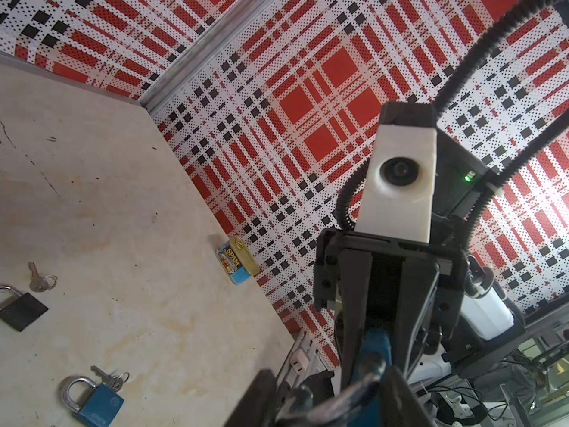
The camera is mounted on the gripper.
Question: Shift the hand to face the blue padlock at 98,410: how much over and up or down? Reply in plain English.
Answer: The gripper is lined up with the blue padlock at 98,410 once it moves 25.3 cm left and 23.6 cm down.

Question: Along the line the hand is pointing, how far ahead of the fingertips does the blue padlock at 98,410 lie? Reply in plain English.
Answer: The axial distance from the jaws to the blue padlock at 98,410 is 14.2 cm.

